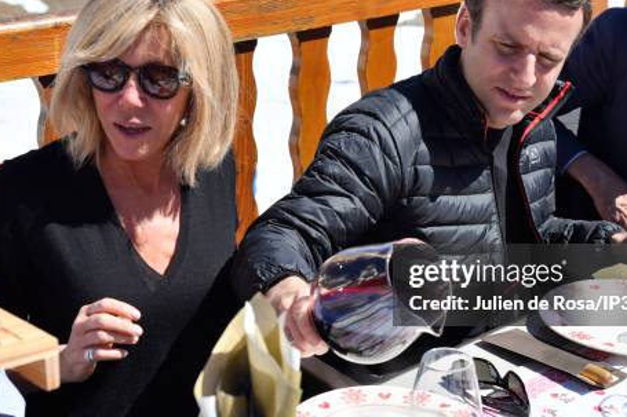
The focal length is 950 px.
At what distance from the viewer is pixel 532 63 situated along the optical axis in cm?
187

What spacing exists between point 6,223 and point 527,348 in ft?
3.04

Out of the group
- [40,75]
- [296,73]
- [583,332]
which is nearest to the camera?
[583,332]

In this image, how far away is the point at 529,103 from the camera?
1.99m

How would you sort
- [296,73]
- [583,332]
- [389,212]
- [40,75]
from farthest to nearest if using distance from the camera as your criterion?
[296,73] → [40,75] → [389,212] → [583,332]

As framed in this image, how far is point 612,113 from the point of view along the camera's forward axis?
8.24ft

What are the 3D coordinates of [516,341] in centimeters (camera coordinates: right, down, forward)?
(34, 22, 159)

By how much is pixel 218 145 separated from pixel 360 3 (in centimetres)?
128

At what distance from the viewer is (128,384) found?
172 centimetres

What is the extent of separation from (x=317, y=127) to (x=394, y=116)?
1.23 metres

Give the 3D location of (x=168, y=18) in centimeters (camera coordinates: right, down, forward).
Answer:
(-26, -34, 170)

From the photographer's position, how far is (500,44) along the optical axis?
1879 mm

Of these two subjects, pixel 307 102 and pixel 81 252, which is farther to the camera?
pixel 307 102

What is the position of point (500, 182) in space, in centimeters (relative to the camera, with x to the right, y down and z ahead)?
(41, -6, 209)

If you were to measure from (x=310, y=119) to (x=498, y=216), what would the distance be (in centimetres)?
117

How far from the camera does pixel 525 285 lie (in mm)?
2004

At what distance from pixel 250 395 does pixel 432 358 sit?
379 millimetres

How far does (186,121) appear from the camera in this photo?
1.83m

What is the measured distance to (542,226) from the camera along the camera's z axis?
2.22 m

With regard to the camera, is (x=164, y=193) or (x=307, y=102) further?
(x=307, y=102)

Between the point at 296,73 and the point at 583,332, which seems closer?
the point at 583,332

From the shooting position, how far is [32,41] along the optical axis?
2.30 m

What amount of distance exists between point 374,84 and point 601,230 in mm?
1251
